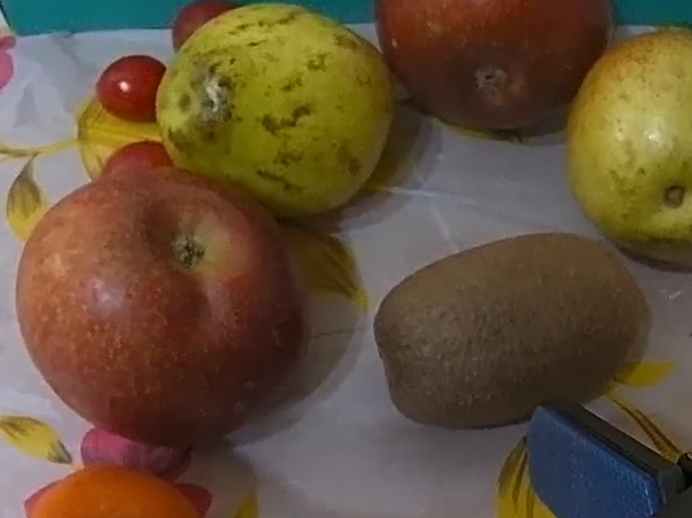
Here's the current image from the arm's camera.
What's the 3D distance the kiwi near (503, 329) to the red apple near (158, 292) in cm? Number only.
7.8
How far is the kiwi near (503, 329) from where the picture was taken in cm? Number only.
18.9
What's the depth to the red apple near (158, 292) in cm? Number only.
17.9
